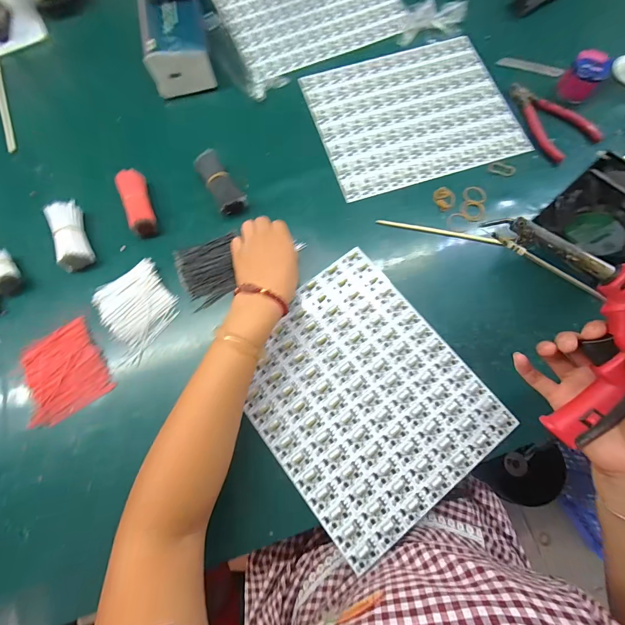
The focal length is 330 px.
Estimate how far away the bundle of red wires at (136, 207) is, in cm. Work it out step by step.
Edge pixels: (127, 169), (146, 238)
Real span across the view ≈ 10.0 cm
Apparent span = √((146 − 127)² + (238 − 169)²) = 72 px
Distance = focal length × real span / apparent span = 330 × 10.0 / 72 = 45.8 cm
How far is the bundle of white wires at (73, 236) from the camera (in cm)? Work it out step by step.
Edge pixels: (58, 201), (79, 271)
Real span across the view ≈ 9.8 cm
Apparent span = √((79 − 58)² + (271 − 201)²) = 73 px
Distance = focal length × real span / apparent span = 330 × 9.8 / 73 = 44.3 cm
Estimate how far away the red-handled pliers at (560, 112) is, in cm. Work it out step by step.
Edge pixels: (515, 83), (559, 164)
Real span across the view ≈ 13.9 cm
Apparent span = √((559 − 515)² + (164 − 83)²) = 92 px
Distance = focal length × real span / apparent span = 330 × 13.9 / 92 = 49.9 cm
